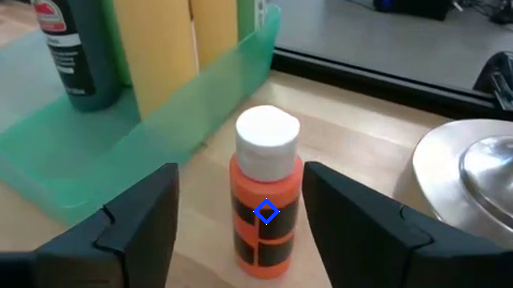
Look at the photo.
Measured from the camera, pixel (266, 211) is 15.8 cm away.
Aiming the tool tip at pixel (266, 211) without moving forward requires 1.2 cm to the right and 3.8 cm down.
